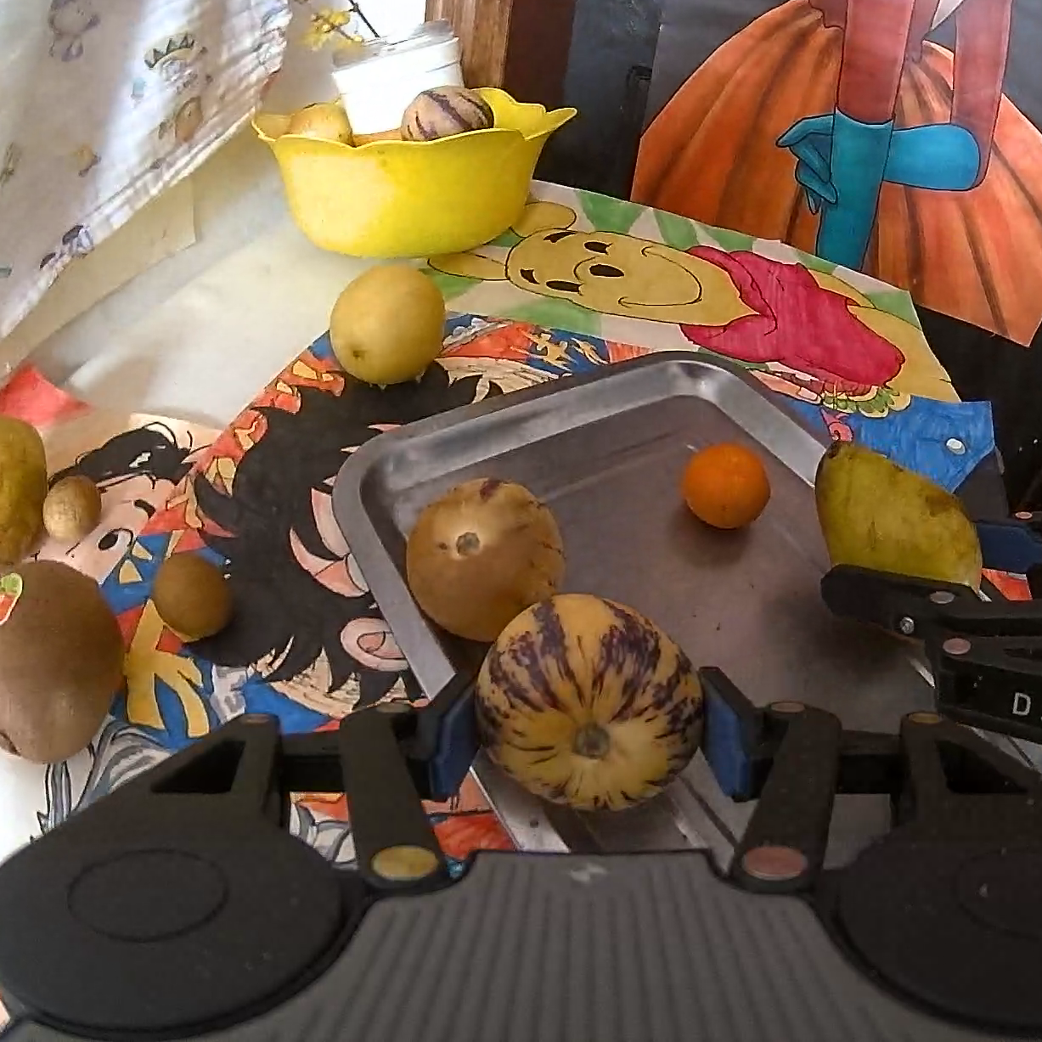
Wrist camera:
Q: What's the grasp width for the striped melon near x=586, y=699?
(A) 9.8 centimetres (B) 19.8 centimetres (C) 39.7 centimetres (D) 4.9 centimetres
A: D
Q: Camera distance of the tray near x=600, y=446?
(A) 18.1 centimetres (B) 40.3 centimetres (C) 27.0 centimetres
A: C
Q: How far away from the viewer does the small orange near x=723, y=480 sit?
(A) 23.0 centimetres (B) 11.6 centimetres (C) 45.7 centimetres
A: A
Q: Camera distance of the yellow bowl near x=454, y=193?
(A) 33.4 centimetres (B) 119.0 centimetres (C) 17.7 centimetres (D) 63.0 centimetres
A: A
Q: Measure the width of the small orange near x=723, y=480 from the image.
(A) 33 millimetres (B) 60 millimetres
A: A
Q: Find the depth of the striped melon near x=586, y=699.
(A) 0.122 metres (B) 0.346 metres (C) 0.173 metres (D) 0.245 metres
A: A
